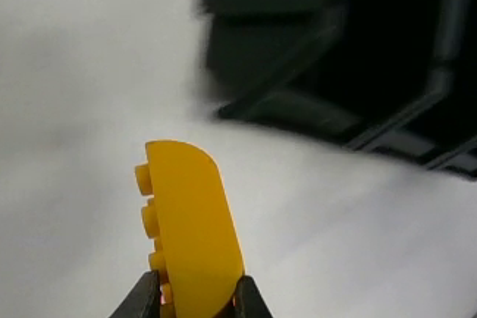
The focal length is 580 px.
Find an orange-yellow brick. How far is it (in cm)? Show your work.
Position in the image: (188, 205)
Edge pixels: (150, 265), (239, 249)
Size in the image = sqrt((239 - 150)^2 + (265 - 249)^2) = 90 px
Physical size ≈ 2.2 cm
Distance from the camera = focal length * physical size / size in the image = 580 * 2.2 / 90 = 14.2 cm
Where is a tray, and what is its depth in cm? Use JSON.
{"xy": [386, 24], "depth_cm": 33.3}
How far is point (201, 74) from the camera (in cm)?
29.0
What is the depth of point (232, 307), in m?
0.132
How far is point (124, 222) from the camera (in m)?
0.270
